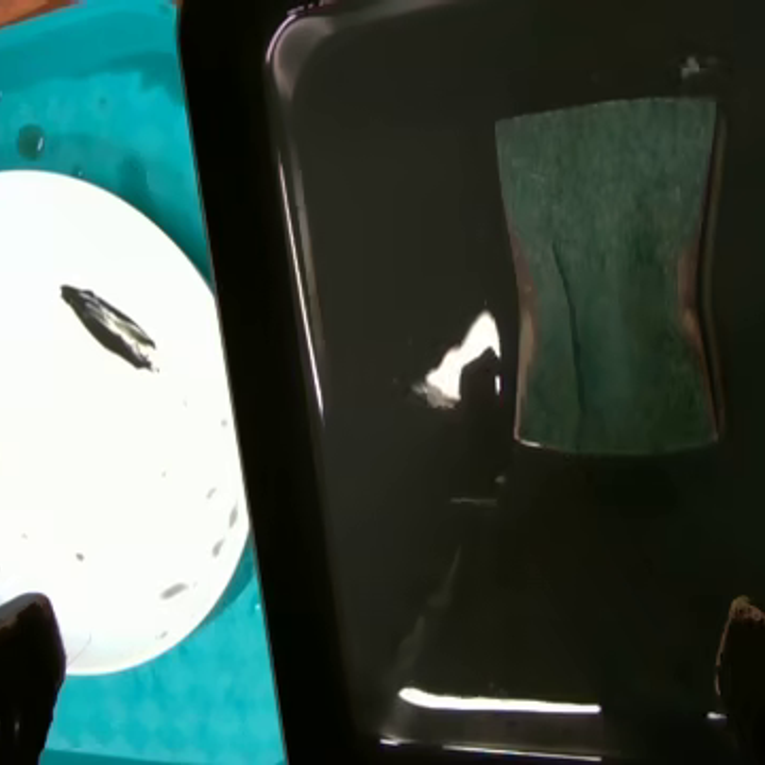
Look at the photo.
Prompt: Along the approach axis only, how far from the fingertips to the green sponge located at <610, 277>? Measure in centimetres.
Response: 10.8 centimetres

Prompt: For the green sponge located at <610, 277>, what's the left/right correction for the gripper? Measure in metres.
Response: Right: 0.059 metres

